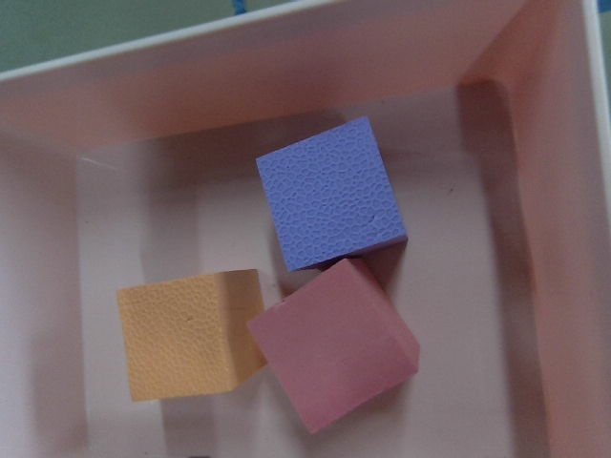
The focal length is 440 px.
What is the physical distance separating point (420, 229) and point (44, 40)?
0.325 m

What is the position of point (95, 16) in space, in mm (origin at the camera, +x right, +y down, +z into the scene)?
(-161, -161, 336)

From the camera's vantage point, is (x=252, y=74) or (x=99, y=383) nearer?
(x=252, y=74)

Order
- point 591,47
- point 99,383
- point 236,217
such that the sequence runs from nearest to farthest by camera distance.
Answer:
point 591,47 < point 236,217 < point 99,383

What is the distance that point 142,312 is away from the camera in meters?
0.241

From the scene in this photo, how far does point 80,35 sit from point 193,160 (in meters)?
0.144

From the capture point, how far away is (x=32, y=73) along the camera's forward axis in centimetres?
21.4

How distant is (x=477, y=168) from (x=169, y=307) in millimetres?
190

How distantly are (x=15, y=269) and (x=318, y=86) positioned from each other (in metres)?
0.223

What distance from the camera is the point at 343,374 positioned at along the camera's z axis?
0.212 m

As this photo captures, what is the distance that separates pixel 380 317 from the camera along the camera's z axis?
0.690ft

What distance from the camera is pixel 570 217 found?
189 mm

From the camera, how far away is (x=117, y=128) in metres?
0.292

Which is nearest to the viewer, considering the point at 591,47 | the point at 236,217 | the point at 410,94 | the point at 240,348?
the point at 591,47

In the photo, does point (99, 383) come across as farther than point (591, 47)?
Yes

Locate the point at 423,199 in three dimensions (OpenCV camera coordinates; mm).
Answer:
(69, -17, 263)

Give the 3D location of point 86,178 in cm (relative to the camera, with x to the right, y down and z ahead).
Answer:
(-16.3, -3.6, 32.6)

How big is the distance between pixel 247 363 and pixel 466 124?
0.186 m

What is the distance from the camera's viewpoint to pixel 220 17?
0.308 m

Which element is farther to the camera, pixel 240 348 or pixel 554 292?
pixel 240 348

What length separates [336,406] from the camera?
21.2cm

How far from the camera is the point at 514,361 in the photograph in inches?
9.65

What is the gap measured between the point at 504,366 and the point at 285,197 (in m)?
0.154
